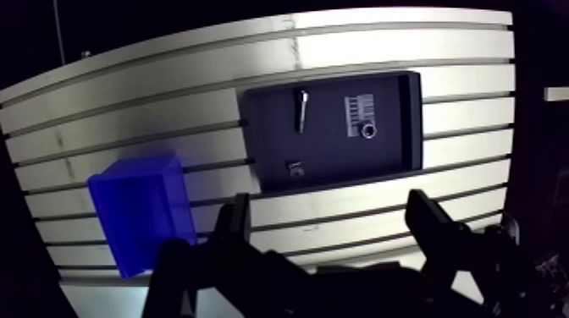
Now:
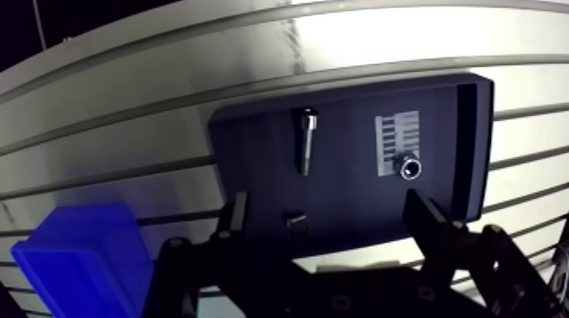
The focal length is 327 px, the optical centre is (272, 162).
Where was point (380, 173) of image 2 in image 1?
[349, 135]
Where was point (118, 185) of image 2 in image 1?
[172, 141]
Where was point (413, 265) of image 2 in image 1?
[379, 212]
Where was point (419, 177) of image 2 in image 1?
[375, 137]
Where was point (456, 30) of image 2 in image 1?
[398, 43]
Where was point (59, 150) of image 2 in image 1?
[129, 115]
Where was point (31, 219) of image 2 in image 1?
[91, 171]
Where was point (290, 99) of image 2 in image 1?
[292, 83]
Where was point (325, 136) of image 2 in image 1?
[314, 109]
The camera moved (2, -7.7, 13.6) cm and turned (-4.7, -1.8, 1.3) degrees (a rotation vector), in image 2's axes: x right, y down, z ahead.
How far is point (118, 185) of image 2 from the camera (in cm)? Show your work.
In image 1: (172, 141)
Lens distortion: too large to triangulate
Depth ~ 26.3 cm
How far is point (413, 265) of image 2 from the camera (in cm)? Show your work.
In image 1: (379, 212)
Lens distortion: too large to triangulate
Depth ~ 30.4 cm
